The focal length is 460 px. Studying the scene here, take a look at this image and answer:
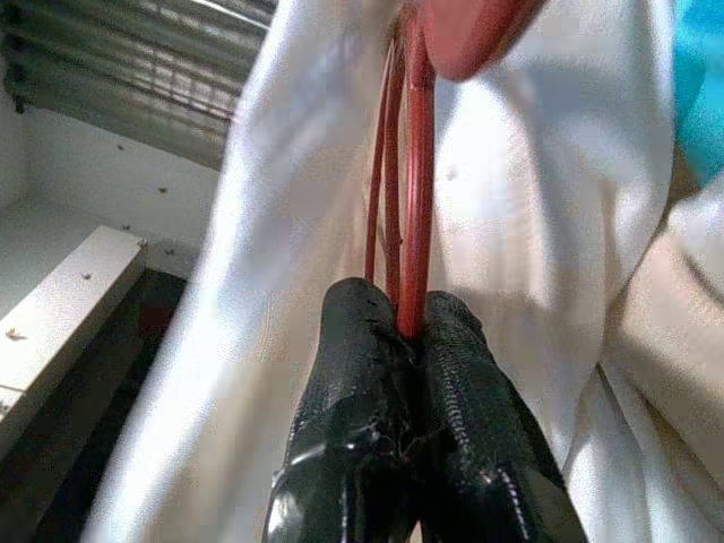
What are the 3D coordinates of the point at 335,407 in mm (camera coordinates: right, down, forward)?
(-5, 18, 60)

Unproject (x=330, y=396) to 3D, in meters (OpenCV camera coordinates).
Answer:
(-0.005, 0.017, 0.062)

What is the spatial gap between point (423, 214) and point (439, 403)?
0.097 feet

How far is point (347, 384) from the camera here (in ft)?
0.206

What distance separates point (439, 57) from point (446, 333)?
0.042 meters

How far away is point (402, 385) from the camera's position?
66mm

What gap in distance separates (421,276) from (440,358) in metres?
0.014

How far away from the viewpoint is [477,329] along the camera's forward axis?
0.084m

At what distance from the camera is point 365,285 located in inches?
3.37

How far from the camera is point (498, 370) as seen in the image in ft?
0.236

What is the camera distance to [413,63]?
2.72 inches

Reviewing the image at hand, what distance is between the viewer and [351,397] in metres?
0.061

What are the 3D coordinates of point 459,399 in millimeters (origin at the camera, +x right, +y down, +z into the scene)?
(12, 18, 63)

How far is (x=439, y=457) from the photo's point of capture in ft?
0.199

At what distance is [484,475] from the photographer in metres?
0.055
